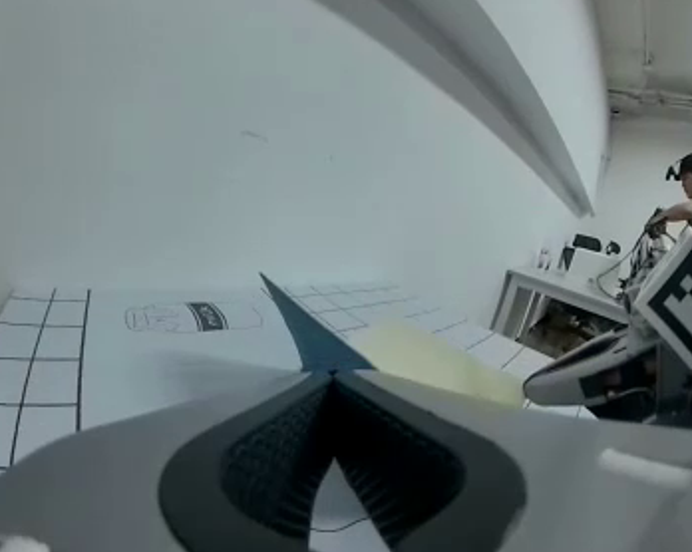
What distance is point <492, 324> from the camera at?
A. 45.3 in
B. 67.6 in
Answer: B
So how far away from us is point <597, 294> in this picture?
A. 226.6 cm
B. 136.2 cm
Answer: B
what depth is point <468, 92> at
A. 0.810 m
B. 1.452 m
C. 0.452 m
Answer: A
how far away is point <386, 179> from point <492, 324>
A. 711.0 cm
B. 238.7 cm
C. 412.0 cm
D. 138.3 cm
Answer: D
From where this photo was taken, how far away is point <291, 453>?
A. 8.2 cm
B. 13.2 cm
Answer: A
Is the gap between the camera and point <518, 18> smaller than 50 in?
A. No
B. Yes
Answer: B
